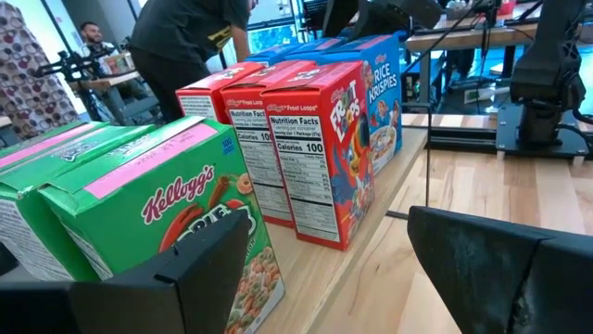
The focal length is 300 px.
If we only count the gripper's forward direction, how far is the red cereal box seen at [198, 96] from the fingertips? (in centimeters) 14.2 centimeters
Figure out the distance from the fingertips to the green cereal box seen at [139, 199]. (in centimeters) 7.4 centimeters
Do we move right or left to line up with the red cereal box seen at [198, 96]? left
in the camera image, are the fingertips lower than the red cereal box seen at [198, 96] yes
